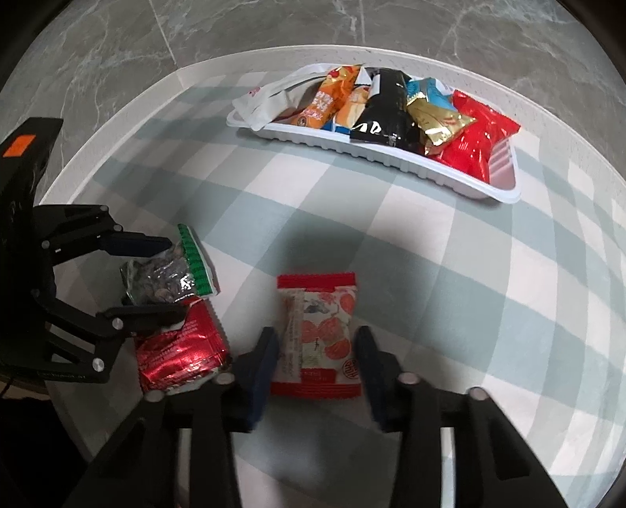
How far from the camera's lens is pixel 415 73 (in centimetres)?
22.6

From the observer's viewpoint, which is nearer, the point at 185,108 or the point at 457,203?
the point at 457,203

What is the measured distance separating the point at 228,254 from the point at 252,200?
0.049 meters

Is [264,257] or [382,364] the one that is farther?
[264,257]

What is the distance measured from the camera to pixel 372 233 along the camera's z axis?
153 mm

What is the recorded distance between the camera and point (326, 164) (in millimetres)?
191

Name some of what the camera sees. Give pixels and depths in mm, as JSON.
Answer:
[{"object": "strawberry packet", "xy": [318, 330], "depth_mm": 112}]

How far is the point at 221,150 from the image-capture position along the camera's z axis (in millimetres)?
226

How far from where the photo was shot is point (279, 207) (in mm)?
174

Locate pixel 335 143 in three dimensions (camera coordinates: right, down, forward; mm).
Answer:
(18, -90, 183)

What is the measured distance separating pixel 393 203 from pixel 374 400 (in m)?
0.131

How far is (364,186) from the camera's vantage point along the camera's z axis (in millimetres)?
174

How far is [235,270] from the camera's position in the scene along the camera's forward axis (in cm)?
15.3

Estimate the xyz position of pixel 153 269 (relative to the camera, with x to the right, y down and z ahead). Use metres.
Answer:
(-0.109, 0.009, 0.140)

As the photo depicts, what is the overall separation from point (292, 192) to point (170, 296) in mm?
114

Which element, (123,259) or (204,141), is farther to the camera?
(204,141)

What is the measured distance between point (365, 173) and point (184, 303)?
159 mm

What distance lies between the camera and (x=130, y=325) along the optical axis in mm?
99
